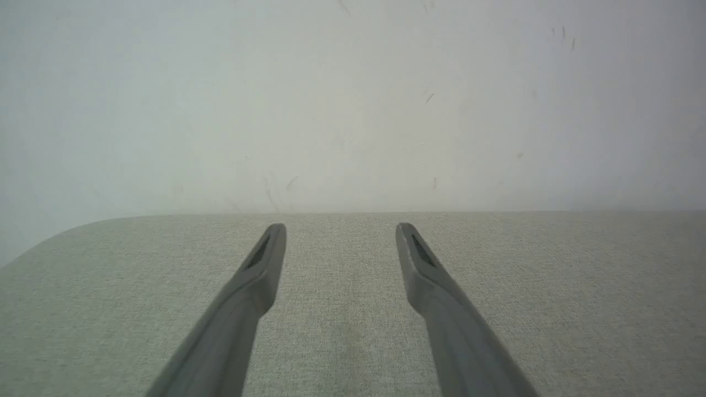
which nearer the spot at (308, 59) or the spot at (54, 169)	The spot at (308, 59).
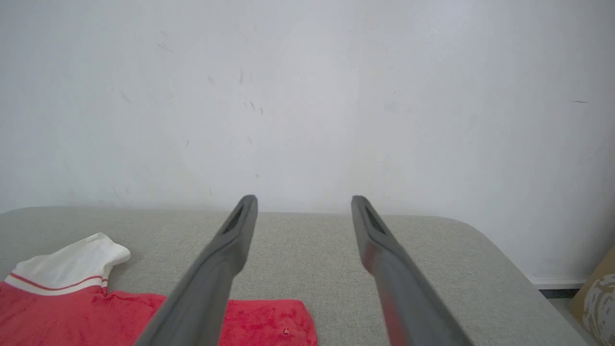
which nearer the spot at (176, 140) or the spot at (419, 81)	The spot at (419, 81).
